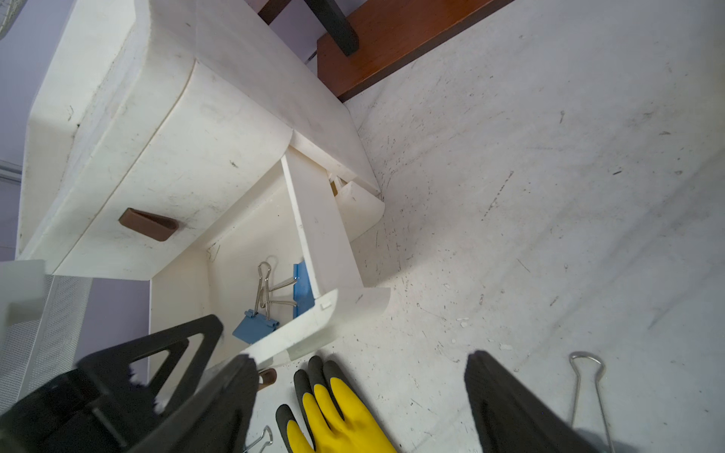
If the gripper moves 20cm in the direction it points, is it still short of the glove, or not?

no

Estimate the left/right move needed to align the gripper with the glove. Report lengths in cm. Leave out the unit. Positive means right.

-1.5

